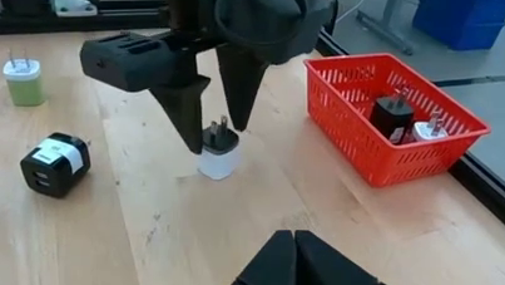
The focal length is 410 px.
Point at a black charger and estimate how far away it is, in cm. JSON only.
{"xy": [54, 163], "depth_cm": 28.9}
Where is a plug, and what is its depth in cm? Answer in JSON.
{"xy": [217, 160], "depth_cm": 33.3}
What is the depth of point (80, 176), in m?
0.32
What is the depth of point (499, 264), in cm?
30.9
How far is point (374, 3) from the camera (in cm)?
321.4
